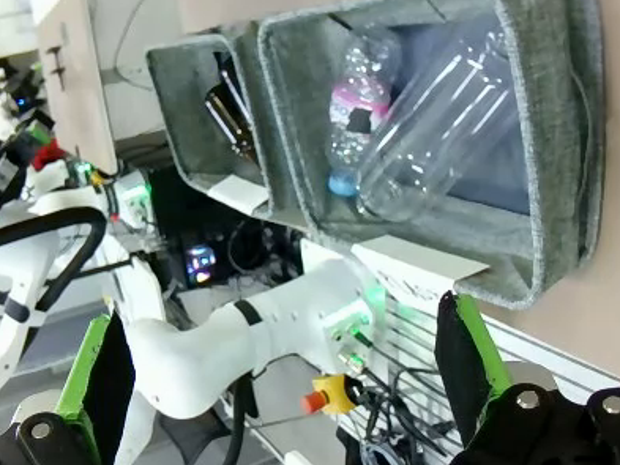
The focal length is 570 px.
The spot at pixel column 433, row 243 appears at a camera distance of 20.2 inches.
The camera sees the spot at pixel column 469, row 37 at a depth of 17.4 inches.
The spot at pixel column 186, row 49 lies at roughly 31.0 inches from the camera.
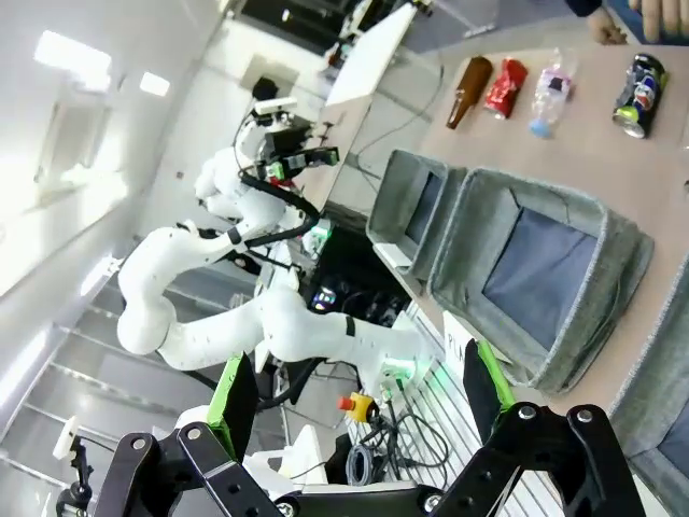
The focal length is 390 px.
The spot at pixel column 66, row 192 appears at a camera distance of 118.7 inches.
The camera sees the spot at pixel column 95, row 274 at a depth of 172.0 inches.
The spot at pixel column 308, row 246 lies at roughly 84.9 inches from the camera.
